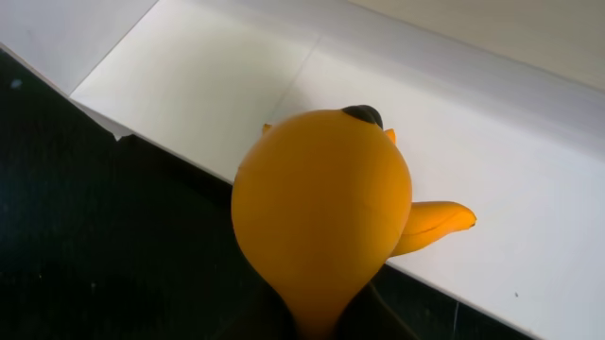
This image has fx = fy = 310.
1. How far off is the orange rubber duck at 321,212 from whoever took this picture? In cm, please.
7.0 centimetres.
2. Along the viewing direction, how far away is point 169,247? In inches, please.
Somewhere near 11.7 inches.
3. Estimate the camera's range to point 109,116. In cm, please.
Estimated at 24.7 centimetres.
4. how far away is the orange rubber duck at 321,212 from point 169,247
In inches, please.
Best guess: 10.6 inches.
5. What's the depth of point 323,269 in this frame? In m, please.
I'd estimate 0.069 metres.
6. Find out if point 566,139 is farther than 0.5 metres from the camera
no
